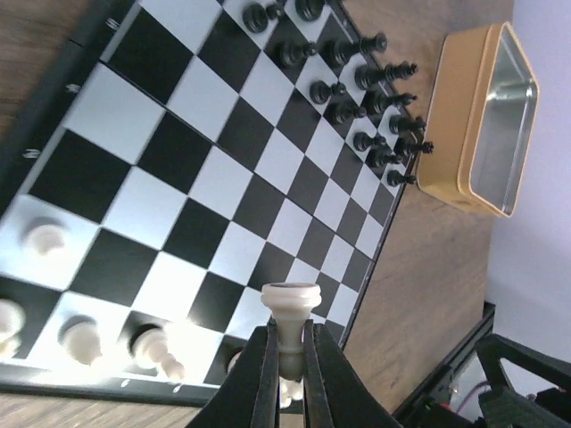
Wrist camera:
distance camera pixel (44, 146)
Use a full sentence.
The distance from the camera to pixel (44, 146) is 139 mm.
Using depth, how far is pixel (44, 146) from pixel (349, 60)? Use a full sentence.
Measured in 3D, the distance from pixel (44, 146) to pixel (349, 60) is 194 mm.
How far away from the viewer does pixel (203, 237) sit? Use a full sentence.
Relative to the camera, pixel (203, 237) sits at a depth of 195 mm.
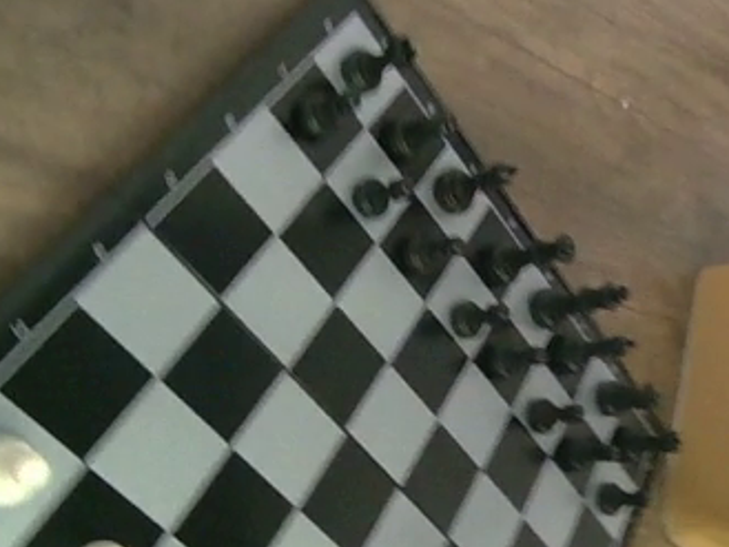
distance camera pixel (255, 370)
Use a full sentence.
The distance from the camera to pixel (255, 370) is 285 mm.
Using depth, how far is pixel (85, 78) from pixel (255, 501)? Use a full sentence.
Measured in 3D, the distance from pixel (85, 78) to pixel (255, 501) is 141 mm.
How far away from the viewer does pixel (255, 501) sit? Use a full sentence.
Relative to the camera, pixel (255, 501) sits at a depth of 275 mm.
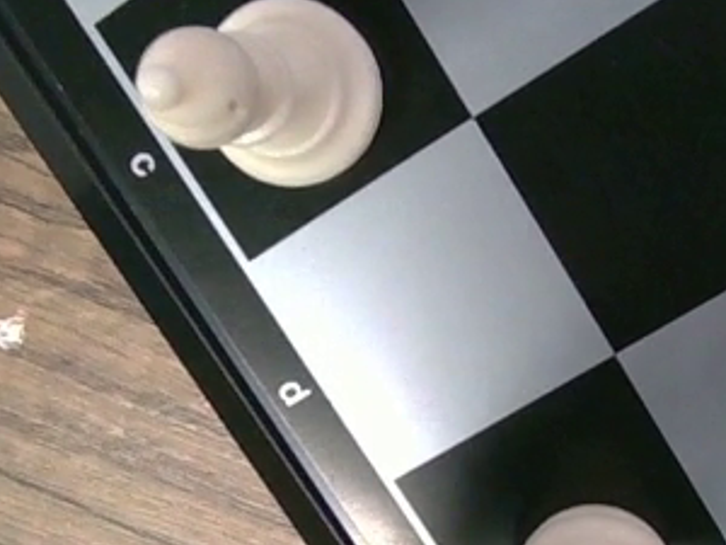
distance camera pixel (315, 211)
Use a full sentence.
The distance from the camera to pixel (315, 211) is 114 mm.
Using depth, how far is pixel (255, 282) from pixel (163, 228)? Use a full sentence.
Measured in 3D, the distance from pixel (255, 282) to pixel (163, 228) is 12 mm.
How far away from the viewer does pixel (390, 115) sit? Use a full sentence.
Relative to the camera, pixel (390, 115) sits at a depth of 110 mm.
